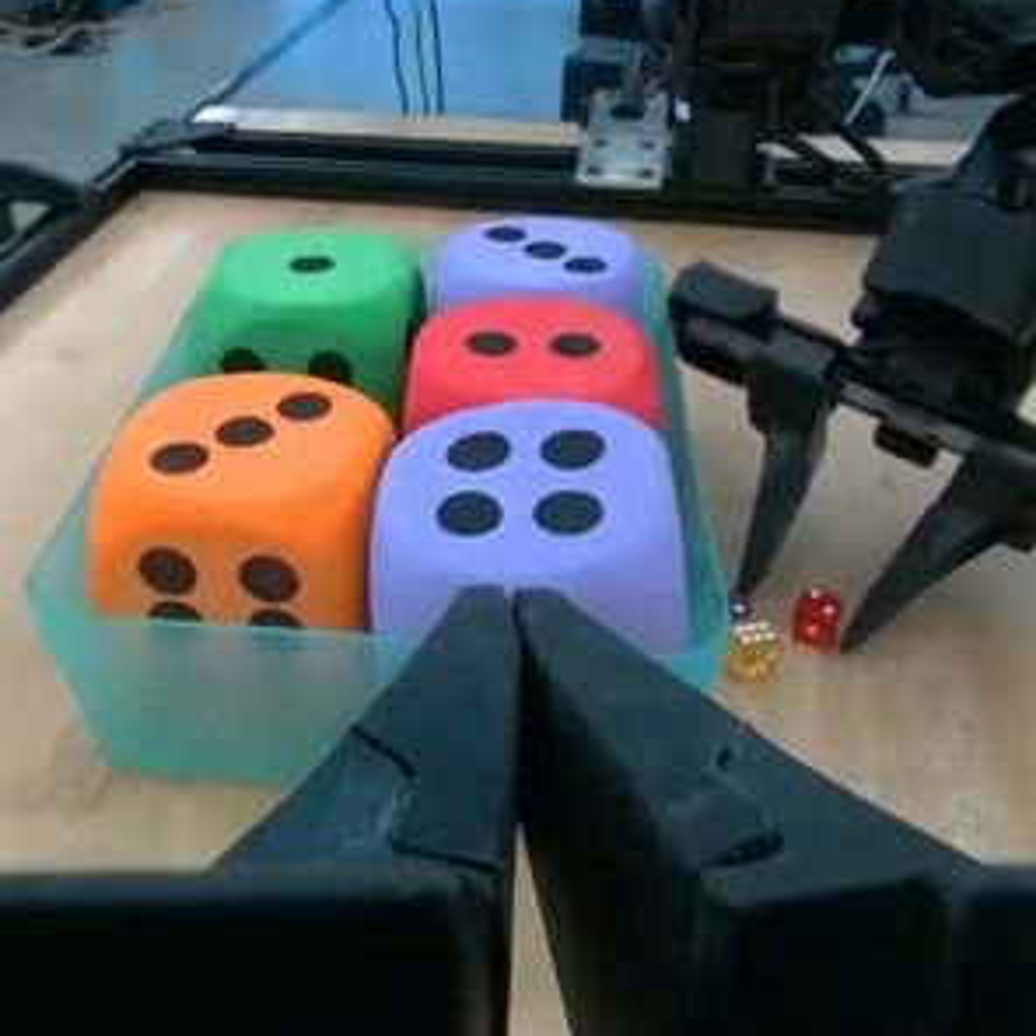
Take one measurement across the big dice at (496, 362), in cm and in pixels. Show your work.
True span ~ 7.9 cm
Edges: (410, 364), (655, 361)
Span in pixels = sqrt((655 - 410)**2 + (364 - 361)**2) = 245 px
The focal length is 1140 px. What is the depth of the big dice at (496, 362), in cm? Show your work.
Depth = focal length * true span / span in pixels = 1140 * 7.9 / 245 = 36.8 cm
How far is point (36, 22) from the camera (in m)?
4.619
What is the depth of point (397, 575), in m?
0.282
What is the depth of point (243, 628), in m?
0.286
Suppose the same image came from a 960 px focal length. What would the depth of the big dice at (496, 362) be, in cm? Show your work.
Depth = focal length * true span / span in pixels = 960 * 7.9 / 245 = 31.0 cm
